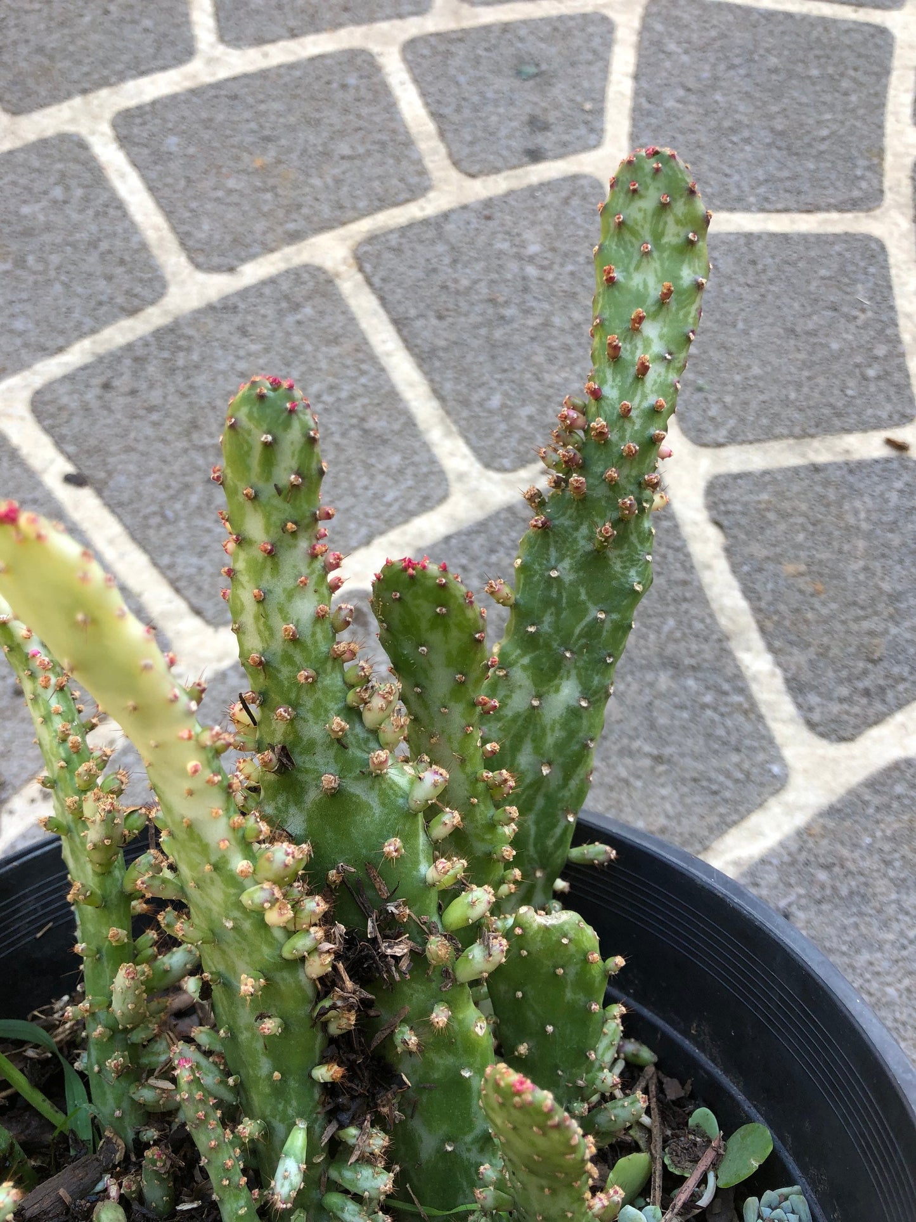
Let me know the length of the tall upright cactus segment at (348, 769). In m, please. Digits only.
0.194

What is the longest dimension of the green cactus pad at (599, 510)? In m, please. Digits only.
0.201

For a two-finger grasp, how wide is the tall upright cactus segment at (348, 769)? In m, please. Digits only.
0.043

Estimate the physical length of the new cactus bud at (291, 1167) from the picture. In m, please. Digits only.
0.020

